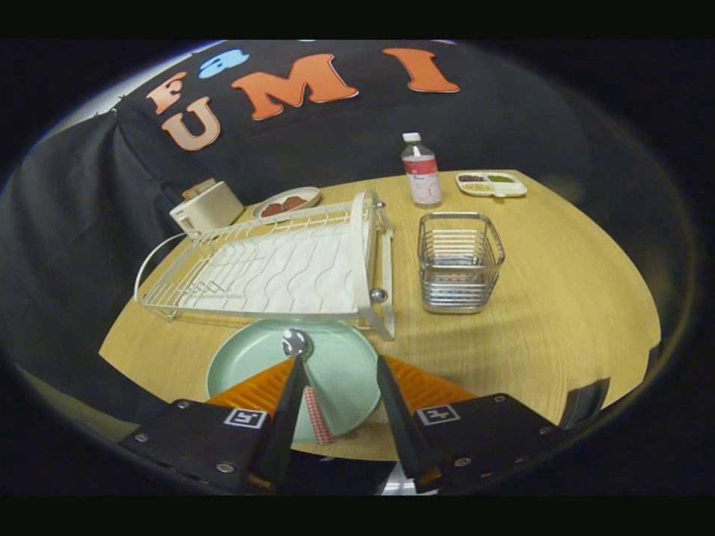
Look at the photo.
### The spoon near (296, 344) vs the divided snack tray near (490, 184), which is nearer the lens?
The spoon

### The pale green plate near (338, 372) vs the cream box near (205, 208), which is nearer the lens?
The pale green plate

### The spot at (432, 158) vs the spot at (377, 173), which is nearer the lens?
The spot at (432, 158)

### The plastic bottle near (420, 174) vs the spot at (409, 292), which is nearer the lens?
The spot at (409, 292)

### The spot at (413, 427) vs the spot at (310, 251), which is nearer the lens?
The spot at (413, 427)

